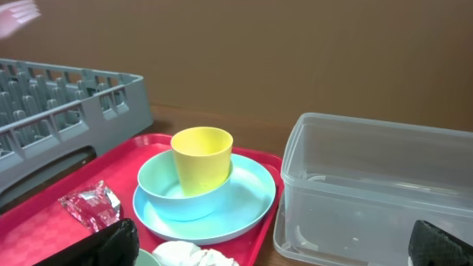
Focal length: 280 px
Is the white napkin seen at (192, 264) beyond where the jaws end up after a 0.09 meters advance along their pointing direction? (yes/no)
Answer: yes
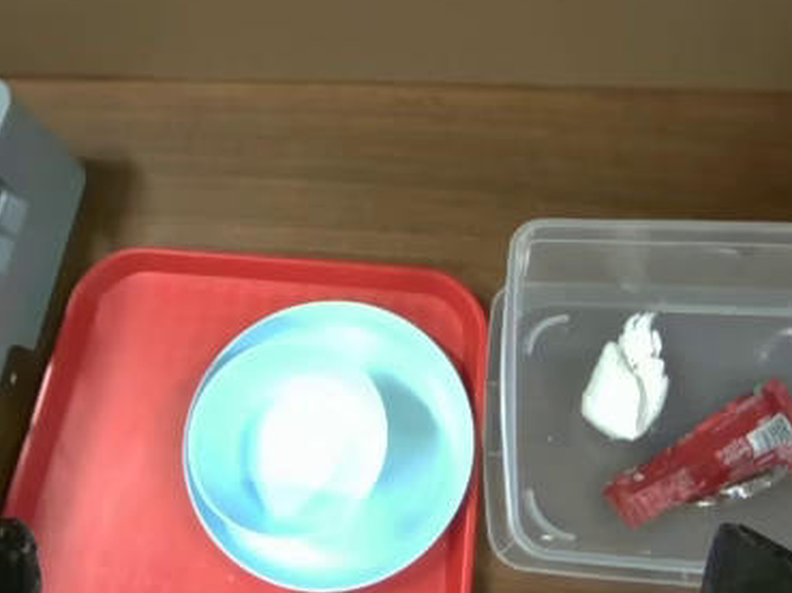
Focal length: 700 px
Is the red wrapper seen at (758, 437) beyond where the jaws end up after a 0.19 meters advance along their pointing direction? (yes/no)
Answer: yes
